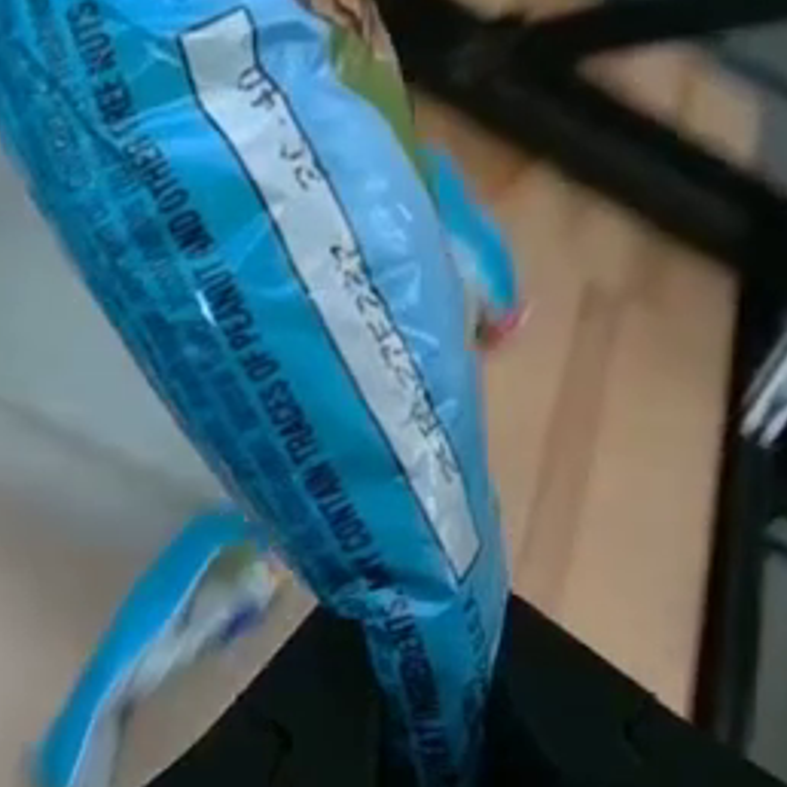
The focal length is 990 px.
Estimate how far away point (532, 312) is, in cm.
50.7
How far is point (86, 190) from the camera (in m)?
0.072
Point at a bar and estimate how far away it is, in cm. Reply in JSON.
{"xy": [269, 254], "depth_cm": 7.2}
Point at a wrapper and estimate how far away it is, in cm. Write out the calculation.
Location: (428, 654)
Edges: (181, 428), (462, 300)
Size in the image = sqrt((462 - 181)^2 + (428 - 300)^2) = 309 px
Real size ≈ 2.5 cm
Distance from the camera = focal length * real size / size in the image = 990 * 2.5 / 309 = 8.0 cm
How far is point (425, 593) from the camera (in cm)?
8.0
